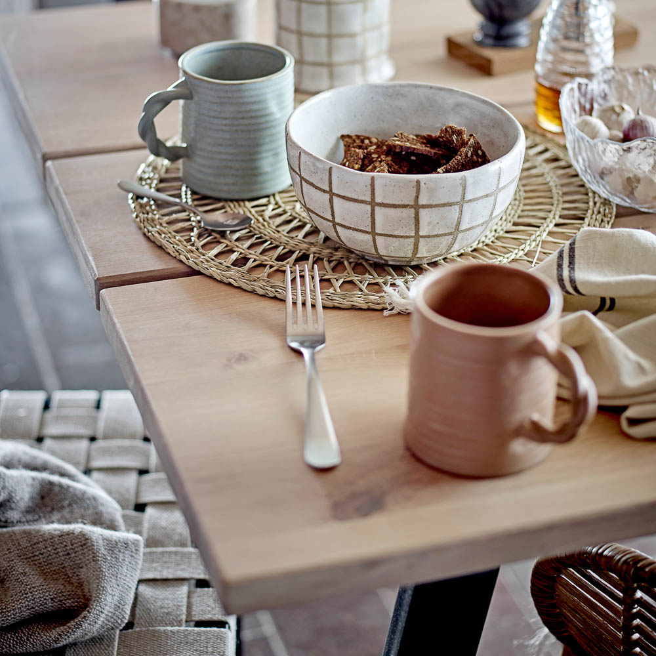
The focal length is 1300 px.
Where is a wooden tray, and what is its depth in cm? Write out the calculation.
Pixel: (520, 54)
Edges: (451, 54), (637, 35)
Apparent size = √((637 − 451)² + (54 − 35)²) = 187 px
True size ≈ 19.5 cm
Distance = focal length × true size ÷ apparent size = 1300 × 19.5 ÷ 187 = 135.6 cm
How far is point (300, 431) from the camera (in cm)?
80.9
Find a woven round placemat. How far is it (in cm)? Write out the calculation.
Pixel: (346, 269)
Edges: (152, 240), (611, 217)
Apparent size = √((611 − 152)² + (240 − 217)²) = 460 px
True size ≈ 35.6 cm
Distance = focal length × true size ÷ apparent size = 1300 × 35.6 ÷ 460 = 100.6 cm
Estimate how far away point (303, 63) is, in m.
1.282
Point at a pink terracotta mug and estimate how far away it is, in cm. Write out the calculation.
Pixel: (489, 370)
Edges: (485, 264), (494, 474)
Apparent size = √((494 − 485)² + (474 − 264)²) = 210 px
True size ≈ 12.3 cm
Distance = focal length × true size ÷ apparent size = 1300 × 12.3 ÷ 210 = 76.1 cm
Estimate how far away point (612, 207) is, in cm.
103.8
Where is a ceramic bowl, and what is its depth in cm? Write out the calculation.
Pixel: (394, 196)
Edges: (288, 161), (516, 182)
Apparent size = √((516 − 288)² + (182 − 161)²) = 229 px
True size ≈ 16.5 cm
Distance = focal length × true size ÷ apparent size = 1300 × 16.5 ÷ 229 = 93.7 cm
